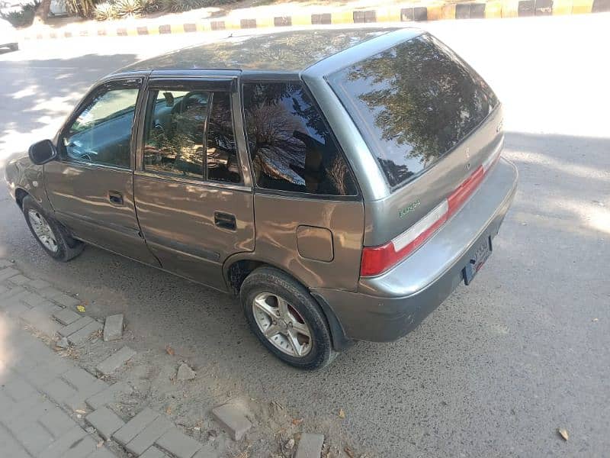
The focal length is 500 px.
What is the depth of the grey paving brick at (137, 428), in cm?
268.4
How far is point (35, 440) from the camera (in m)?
2.67
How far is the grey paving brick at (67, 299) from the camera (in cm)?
391.0
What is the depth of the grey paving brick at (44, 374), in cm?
314.6
